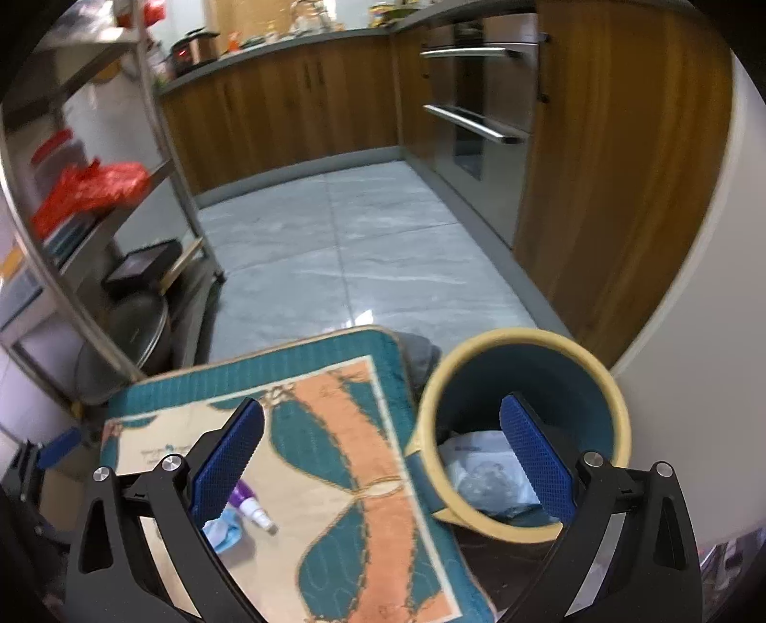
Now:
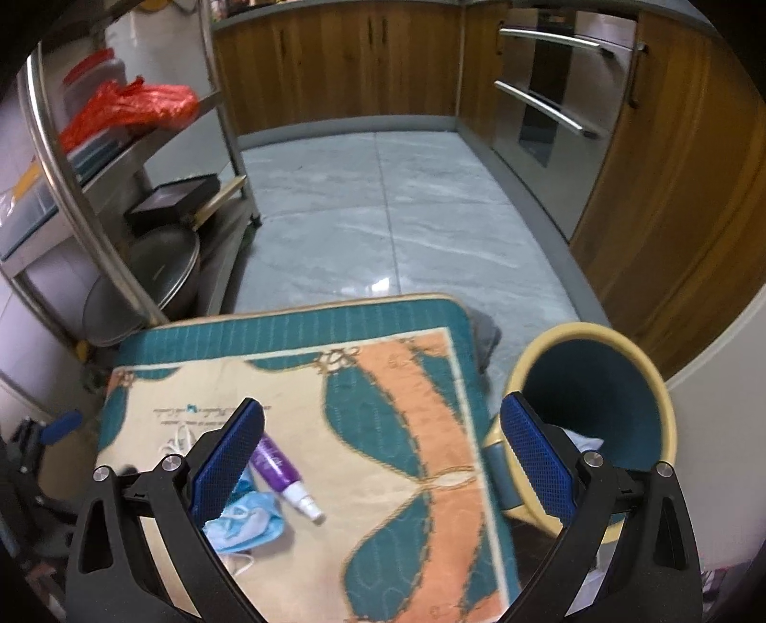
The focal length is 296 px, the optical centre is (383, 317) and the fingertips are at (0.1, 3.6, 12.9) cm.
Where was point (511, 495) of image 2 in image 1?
[434, 500]
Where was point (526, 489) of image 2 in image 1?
[447, 493]
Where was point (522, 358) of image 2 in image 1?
[437, 372]
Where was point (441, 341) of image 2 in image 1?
[364, 368]
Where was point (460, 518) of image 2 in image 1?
[393, 523]
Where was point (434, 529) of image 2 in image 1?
[370, 534]
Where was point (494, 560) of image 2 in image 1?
[432, 561]
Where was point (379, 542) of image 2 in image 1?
[323, 547]
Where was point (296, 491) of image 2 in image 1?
[249, 506]
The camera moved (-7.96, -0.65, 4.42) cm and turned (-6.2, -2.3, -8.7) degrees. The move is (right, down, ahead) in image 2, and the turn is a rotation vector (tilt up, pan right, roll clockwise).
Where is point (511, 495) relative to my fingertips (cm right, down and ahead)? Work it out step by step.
Same point in image 1: (434, 500)
Lens distortion: too large to triangulate
Estimated depth ≈ 20.8 cm
Right of the camera ≈ 11.3 cm
Down from the camera ≈ 15.8 cm
From the fingertips = (right, down, depth) − fingertips = (11.3, 15.8, 20.8) − (0.1, 3.6, 12.9) = (11.2, 12.2, 7.9) cm
Between the fingers? no
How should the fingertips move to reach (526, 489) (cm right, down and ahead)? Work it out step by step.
Same point in image 1: (447, 493)
Lens distortion: too large to triangulate
Estimated depth ≈ 20.3 cm
Right of the camera ≈ 12.4 cm
Down from the camera ≈ 14.9 cm
From the fingertips = (right, down, depth) − fingertips = (12.4, 14.9, 20.3) − (0.1, 3.6, 12.9) = (12.3, 11.3, 7.4) cm
Between the fingers? no
